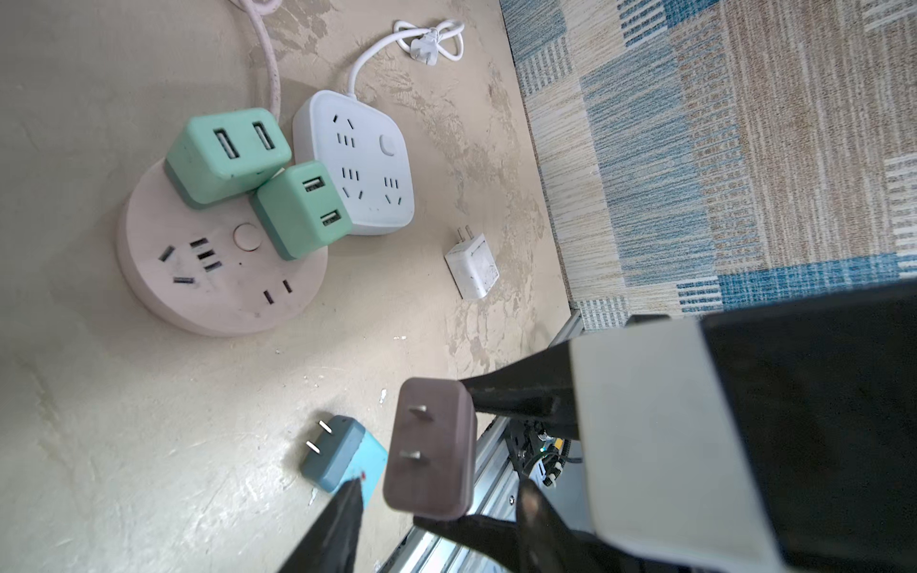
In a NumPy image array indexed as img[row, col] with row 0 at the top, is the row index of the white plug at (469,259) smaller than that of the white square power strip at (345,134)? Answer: No
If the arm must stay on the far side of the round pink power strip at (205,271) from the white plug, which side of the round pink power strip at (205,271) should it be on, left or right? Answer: Left
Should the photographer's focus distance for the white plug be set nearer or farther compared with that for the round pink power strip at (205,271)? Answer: Farther
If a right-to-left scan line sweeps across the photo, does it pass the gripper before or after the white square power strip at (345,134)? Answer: Before
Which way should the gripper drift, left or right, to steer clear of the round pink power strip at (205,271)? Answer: Right
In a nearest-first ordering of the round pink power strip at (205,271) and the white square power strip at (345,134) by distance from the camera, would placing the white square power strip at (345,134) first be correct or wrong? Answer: Wrong
